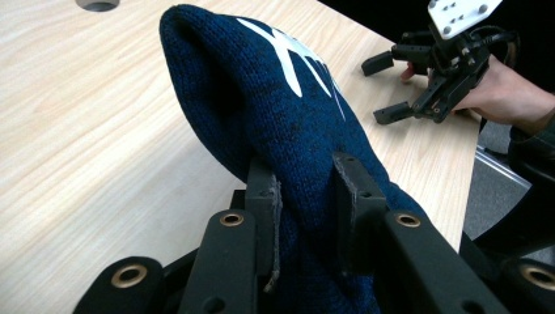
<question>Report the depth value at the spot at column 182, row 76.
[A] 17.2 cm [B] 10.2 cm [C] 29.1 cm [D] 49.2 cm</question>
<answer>B</answer>
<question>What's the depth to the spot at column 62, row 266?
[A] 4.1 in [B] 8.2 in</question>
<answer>B</answer>
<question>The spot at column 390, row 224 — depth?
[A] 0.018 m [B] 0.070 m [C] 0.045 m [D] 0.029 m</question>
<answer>B</answer>
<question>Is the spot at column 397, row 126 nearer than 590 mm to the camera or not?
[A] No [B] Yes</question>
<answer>B</answer>
